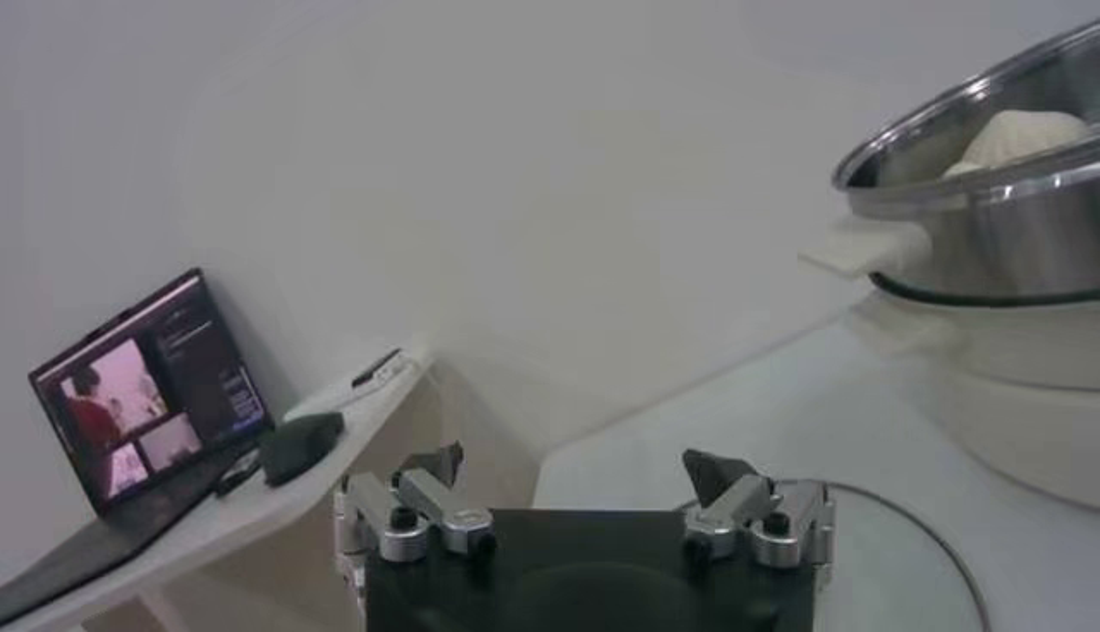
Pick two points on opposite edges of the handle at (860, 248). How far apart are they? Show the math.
True size: about 6.6 cm
Edges: (818, 243), (926, 256)
Apparent size = sqrt((926 - 818)^2 + (256 - 243)^2) = 109 px
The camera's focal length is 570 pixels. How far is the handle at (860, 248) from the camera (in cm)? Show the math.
Distance = focal length * true size / apparent size = 570 * 6.6 / 109 = 34.5 cm
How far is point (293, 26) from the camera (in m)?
0.665
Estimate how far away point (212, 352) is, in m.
0.777
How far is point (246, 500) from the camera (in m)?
0.508
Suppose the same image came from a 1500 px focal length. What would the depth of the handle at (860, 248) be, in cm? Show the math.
Distance = focal length * true size / apparent size = 1500 * 6.6 / 109 = 90.8 cm
